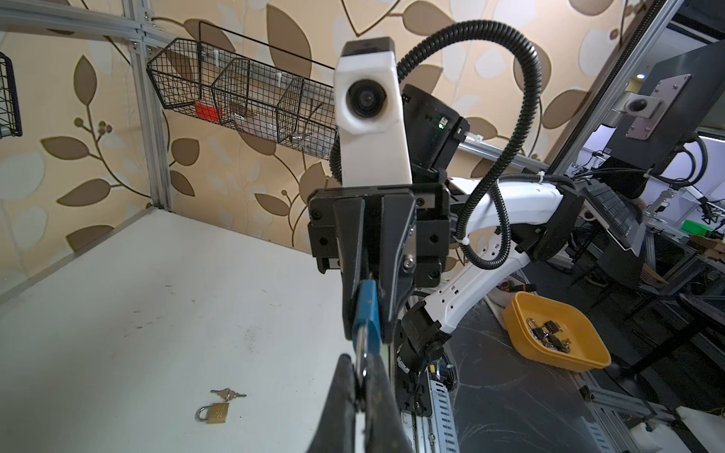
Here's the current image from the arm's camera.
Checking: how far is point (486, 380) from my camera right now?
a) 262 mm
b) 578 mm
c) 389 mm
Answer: b
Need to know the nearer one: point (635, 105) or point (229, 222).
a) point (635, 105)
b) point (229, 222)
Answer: a
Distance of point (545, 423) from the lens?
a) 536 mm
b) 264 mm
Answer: a
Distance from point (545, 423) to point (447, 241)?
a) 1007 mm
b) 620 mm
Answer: b
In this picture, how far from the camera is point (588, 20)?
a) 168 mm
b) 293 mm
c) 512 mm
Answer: c
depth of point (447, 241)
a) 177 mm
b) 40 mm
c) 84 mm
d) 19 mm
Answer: a
